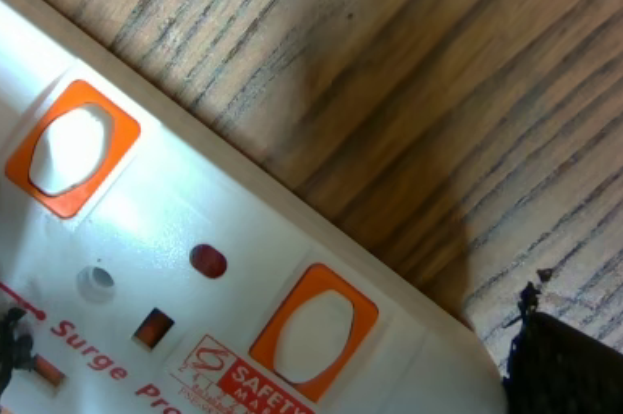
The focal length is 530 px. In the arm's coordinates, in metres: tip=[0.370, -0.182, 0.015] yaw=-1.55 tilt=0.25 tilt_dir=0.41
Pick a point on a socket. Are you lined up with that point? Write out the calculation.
Socket: at (169, 211)
Going straight down, the gripper lands at: (261, 342)
Offset right in the picture ≈ -0.018 m
Offset up in the picture ≈ 0.023 m
Picture right, in the arm's axes = (cos(yaw), sin(yaw)) = (cos(-1.55), sin(-1.55)) = (0.021, -1.000)
Picture up, in the arm's axes = (-sin(yaw), cos(yaw)) = (1.000, 0.021)
Move = offset right · picture right + offset up · picture up = -0.018 · (0.021, -1.000) + 0.023 · (1.000, 0.021) = (0.023, 0.018) m
Target = tip + move = (0.370, -0.182) + (0.023, 0.018) = (0.393, -0.164) m
Distance to move = √(0.023² + 0.018²) = 0.029 m
Lined up (within 0.02 m)? 0.029 ≥ 0.02, so no
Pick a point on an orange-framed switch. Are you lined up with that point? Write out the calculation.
Orange-framed switch: at (73, 147)
Going straight down, the gripper lands at: (261, 342)
Offset right in the picture ≈ -0.034 m
Offset up in the picture ≈ 0.035 m
Picture right, in the arm's axes = (cos(yaw), sin(yaw)) = (cos(-1.55), sin(-1.55)) = (0.021, -1.000)
Picture up, in the arm's axes = (-sin(yaw), cos(yaw)) = (1.000, 0.021)
Move = offset right · picture right + offset up · picture up = -0.034 · (0.021, -1.000) + 0.035 · (1.000, 0.021) = (0.034, 0.035) m
Target = tip + move = (0.370, -0.182) + (0.034, 0.035) = (0.404, -0.147) m
Distance to move = √(0.034² + 0.035²) = 0.049 m
Lined up (within 0.02 m)? 0.049 ≥ 0.02, so no
